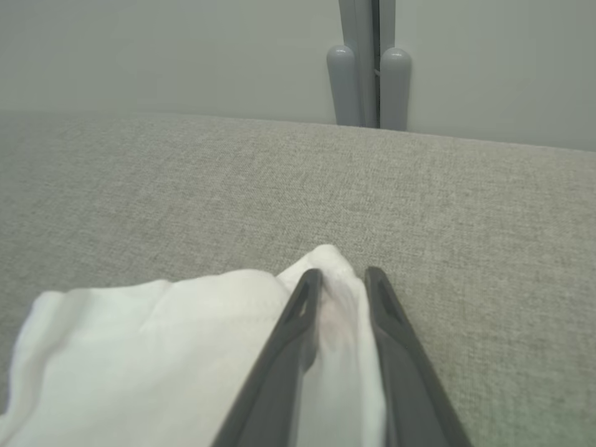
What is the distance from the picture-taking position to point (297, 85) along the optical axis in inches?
19.80

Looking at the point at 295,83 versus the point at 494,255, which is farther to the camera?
the point at 295,83

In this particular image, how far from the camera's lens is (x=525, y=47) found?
0.33m

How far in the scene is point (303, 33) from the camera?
432 mm

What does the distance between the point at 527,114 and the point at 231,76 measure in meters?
0.45

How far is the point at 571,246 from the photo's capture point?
0.09 meters

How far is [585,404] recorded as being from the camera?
64 millimetres

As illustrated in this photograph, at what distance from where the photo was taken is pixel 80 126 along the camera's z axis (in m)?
0.23

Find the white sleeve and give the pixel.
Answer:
[156,335]

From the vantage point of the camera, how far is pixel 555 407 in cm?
6.6

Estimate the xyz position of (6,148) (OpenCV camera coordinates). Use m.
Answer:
(-0.203, -0.052, 0.233)

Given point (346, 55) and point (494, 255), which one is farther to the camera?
point (346, 55)

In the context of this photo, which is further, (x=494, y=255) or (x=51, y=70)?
(x=51, y=70)

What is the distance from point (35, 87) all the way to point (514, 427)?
3.364 feet

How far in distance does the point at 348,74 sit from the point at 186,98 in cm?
32.9

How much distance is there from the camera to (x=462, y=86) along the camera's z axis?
0.40m

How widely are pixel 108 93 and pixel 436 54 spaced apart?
0.65 metres

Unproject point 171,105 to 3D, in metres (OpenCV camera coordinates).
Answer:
(-0.250, -0.233, 0.652)
